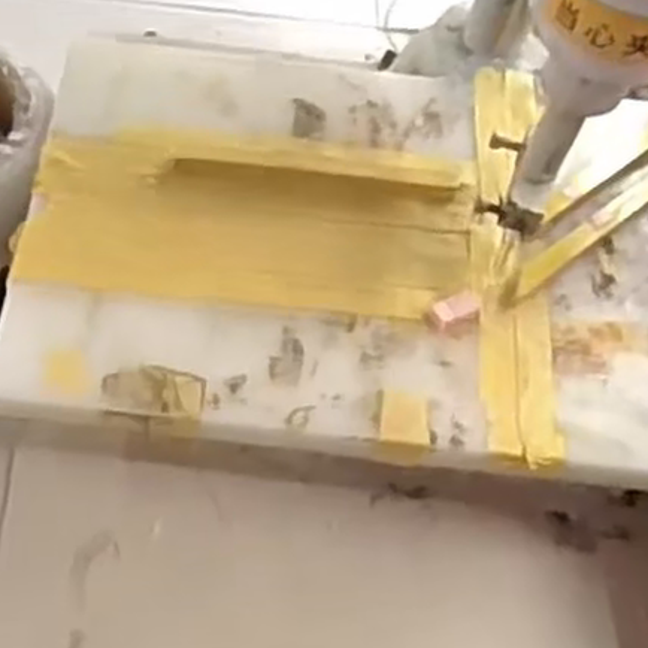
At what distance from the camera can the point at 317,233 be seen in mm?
481

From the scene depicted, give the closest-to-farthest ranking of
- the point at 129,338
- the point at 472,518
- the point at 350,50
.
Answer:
the point at 129,338 → the point at 472,518 → the point at 350,50

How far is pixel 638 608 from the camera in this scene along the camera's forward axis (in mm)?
488

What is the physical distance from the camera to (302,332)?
1.509 ft

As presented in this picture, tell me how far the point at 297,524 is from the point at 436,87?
0.727ft

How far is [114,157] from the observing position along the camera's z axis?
1.588 feet

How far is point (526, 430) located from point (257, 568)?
128mm

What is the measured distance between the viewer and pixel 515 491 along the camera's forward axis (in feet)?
1.66

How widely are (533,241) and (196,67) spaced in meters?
0.18

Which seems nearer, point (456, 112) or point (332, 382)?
point (332, 382)

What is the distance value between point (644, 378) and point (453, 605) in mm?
126

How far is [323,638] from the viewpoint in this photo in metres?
0.46

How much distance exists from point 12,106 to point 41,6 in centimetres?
12.1

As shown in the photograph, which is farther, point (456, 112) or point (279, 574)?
point (456, 112)

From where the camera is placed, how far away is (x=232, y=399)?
43.9 cm

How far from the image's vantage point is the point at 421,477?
0.50 m

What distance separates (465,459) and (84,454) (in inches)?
6.54

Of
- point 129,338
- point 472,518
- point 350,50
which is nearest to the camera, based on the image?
point 129,338

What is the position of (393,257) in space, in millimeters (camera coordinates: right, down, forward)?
(31, -30, 481)

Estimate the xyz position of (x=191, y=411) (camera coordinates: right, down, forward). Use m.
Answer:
(-0.054, 0.035, 0.435)

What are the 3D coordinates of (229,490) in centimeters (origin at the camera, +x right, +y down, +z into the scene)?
(-4.3, 7.3, 48.3)

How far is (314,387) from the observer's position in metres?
0.45

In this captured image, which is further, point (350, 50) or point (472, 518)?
point (350, 50)
